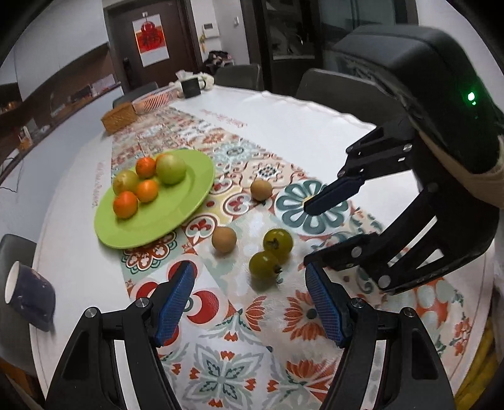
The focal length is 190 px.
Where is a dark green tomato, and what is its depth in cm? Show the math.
Pixel: (263, 265)
Endpoints: (249, 268), (278, 261)
Size in pixels = √((278 - 249)² + (268 - 261)²) = 30 px
Physical size ≈ 2.7 cm
Distance from the camera = focal length × physical size / size in pixels = 190 × 2.7 / 30 = 17.1 cm
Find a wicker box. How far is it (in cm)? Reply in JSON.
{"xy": [121, 115], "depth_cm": 64.3}
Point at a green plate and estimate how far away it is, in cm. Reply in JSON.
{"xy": [156, 218], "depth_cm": 24.6}
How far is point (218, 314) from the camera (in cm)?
16.1
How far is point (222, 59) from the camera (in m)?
1.61
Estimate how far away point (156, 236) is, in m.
0.21
